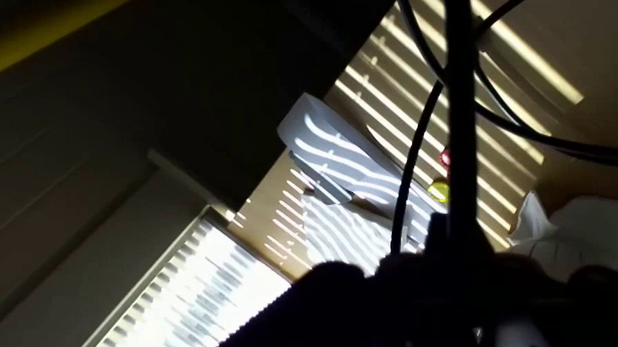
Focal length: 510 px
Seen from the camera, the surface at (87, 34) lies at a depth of 111.0 centimetres.
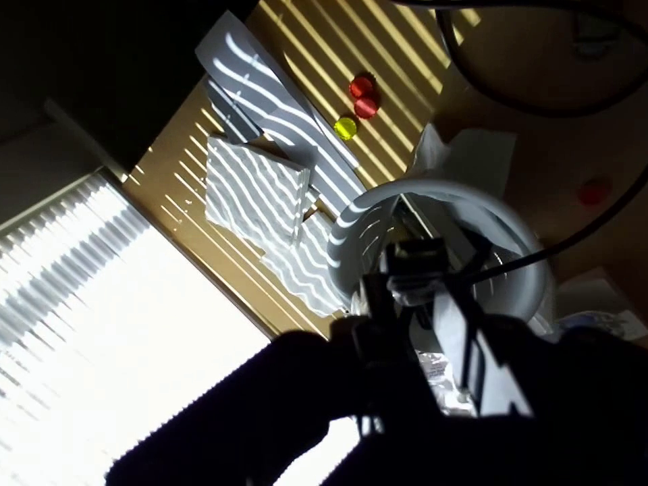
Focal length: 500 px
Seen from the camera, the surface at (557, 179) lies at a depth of 65.6 centimetres.
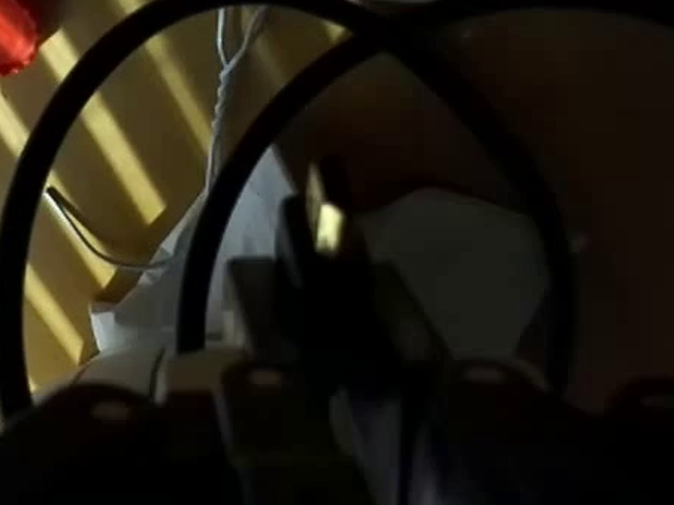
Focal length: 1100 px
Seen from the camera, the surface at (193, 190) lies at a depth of 35.5 centimetres.
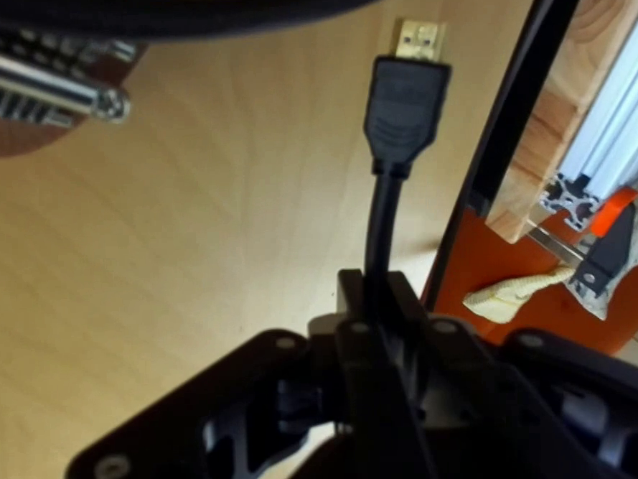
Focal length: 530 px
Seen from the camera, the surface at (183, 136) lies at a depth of 14.3 centimetres.
